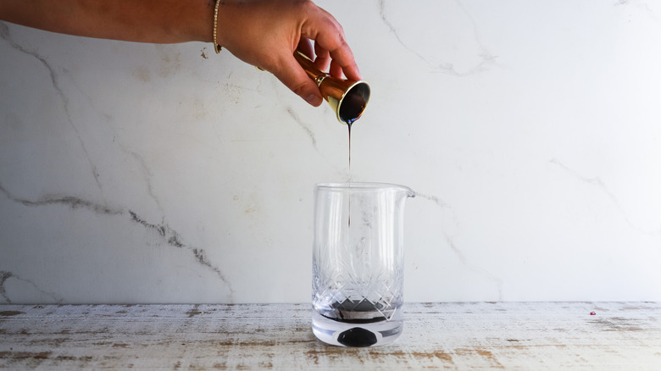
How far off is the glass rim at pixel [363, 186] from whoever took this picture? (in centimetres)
about 80.7 centimetres
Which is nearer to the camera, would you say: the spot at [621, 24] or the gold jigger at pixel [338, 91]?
the gold jigger at pixel [338, 91]
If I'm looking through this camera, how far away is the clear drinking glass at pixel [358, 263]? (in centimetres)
about 80.2 centimetres
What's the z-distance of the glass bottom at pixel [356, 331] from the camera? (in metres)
about 0.795 metres
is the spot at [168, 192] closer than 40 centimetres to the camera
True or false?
false
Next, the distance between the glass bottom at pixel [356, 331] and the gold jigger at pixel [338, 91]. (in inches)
about 8.8 inches
